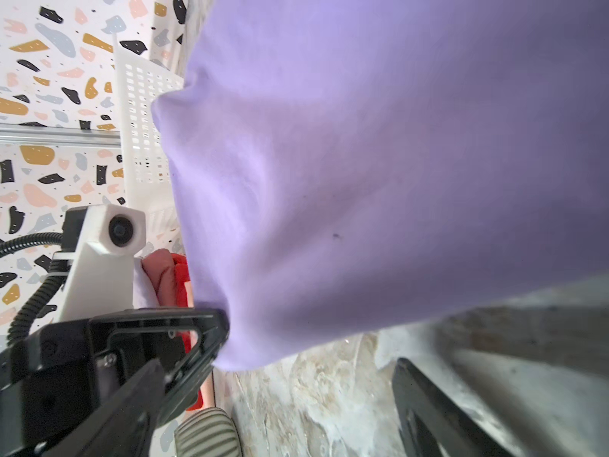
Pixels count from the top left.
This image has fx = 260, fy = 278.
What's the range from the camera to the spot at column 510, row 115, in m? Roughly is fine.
Around 0.07 metres.
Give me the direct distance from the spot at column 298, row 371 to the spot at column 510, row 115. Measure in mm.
Looks like 182 millimetres.
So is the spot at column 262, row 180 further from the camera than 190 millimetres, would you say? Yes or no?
No
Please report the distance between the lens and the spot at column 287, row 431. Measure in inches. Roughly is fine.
About 8 inches from the camera.
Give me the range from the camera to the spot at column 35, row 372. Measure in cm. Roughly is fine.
11 centimetres or so.
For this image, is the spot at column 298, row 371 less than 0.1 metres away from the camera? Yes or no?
No
